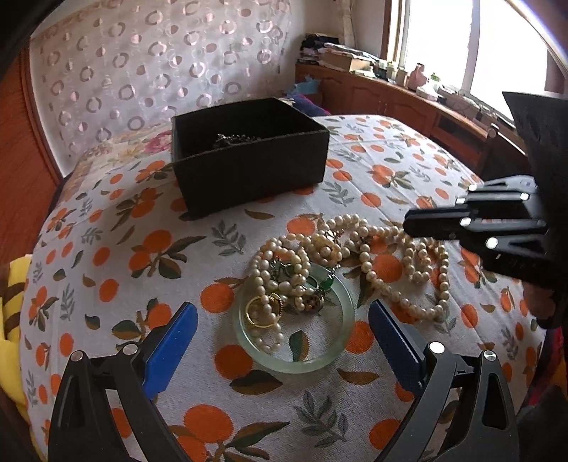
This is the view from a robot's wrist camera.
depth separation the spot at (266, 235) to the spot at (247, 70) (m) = 1.372
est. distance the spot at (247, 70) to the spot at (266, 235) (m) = 2.116
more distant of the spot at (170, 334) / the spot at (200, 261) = spot at (200, 261)
